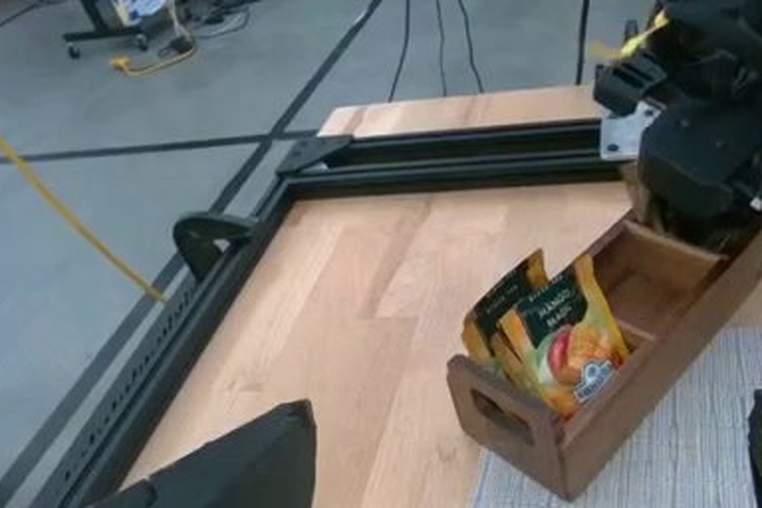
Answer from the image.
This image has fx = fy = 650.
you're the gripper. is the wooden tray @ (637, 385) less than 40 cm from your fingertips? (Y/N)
Y.
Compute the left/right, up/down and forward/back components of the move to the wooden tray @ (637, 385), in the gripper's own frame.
7.8 cm to the right; 10.1 cm down; 20.5 cm forward.
